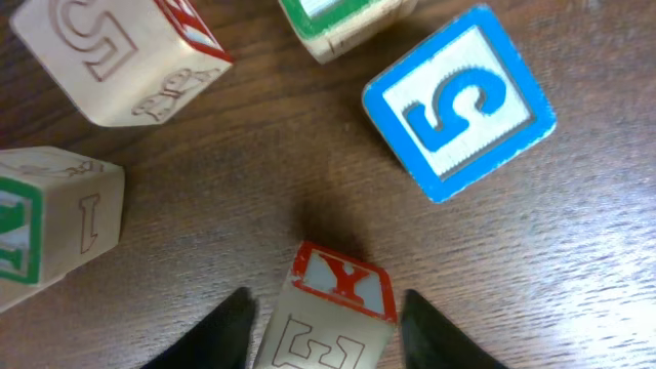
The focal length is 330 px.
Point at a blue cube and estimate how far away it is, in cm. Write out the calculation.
Pixel: (458, 109)
Edges: (392, 149), (524, 62)
Apparent span = √((524 - 392)² + (149 - 62)²) = 158 px
Physical span ≈ 3.1 cm
Depth = focal length · physical span / apparent span = 330 · 3.1 / 158 = 6.5 cm
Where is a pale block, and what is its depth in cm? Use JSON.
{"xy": [130, 52], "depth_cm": 7.3}
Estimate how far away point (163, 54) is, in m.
0.073
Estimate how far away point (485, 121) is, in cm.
6.9
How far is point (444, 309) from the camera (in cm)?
11.1
